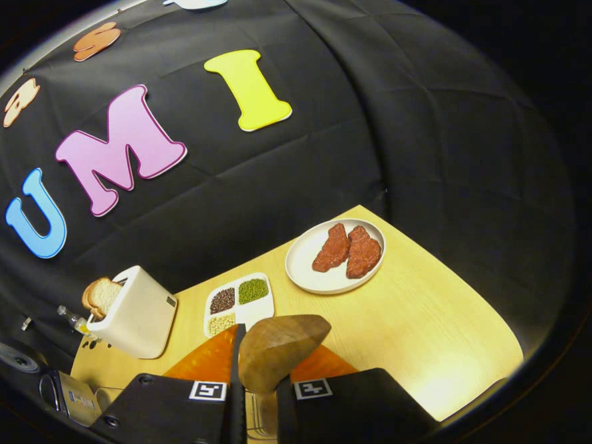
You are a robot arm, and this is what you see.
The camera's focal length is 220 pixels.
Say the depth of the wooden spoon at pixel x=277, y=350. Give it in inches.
2.6 in
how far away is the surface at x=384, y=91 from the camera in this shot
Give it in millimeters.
560 mm
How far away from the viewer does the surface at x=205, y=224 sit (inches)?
23.0 in
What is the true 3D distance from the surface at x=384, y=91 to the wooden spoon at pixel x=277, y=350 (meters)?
0.815 m
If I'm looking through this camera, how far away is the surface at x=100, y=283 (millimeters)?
292 mm
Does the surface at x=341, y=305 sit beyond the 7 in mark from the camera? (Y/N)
Y
